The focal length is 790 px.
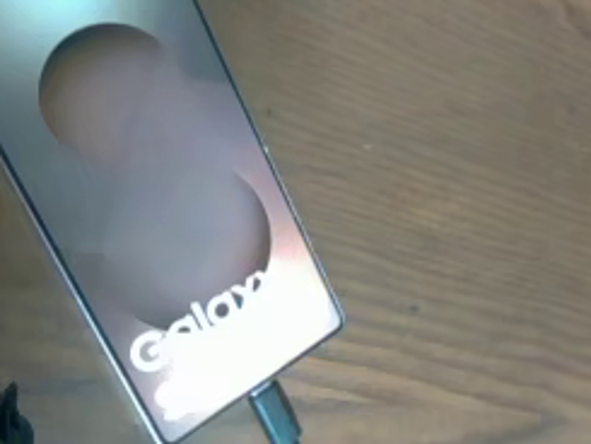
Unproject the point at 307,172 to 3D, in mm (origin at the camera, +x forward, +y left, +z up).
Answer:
(298, -5, 19)

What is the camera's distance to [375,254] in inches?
12.34

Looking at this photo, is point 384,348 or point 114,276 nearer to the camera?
point 114,276

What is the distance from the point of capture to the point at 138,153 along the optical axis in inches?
10.25

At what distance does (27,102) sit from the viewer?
245 mm

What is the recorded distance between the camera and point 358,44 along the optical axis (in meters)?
0.305

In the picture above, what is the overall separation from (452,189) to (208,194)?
4.43 inches

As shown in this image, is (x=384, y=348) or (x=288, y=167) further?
(x=384, y=348)

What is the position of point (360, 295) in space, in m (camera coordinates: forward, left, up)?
(0.312, -0.027, -0.029)

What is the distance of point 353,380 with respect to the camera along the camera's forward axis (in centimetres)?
31.2

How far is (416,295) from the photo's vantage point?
12.76 inches

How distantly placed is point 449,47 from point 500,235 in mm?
87

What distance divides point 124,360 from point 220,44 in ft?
0.365

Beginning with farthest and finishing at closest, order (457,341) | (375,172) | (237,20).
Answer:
(457,341) → (375,172) → (237,20)

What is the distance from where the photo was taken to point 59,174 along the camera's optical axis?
25.1cm

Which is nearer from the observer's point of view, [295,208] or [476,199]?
[295,208]

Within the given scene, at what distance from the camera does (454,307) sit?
0.333 m

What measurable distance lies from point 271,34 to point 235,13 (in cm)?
1.6

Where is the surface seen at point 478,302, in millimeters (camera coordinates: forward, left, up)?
(340, -81, -35)

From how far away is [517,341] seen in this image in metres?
0.351

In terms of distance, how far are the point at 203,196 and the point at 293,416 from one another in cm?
9.0

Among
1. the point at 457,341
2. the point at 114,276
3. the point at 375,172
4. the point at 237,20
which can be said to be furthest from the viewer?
the point at 457,341

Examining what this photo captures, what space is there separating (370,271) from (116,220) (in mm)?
103
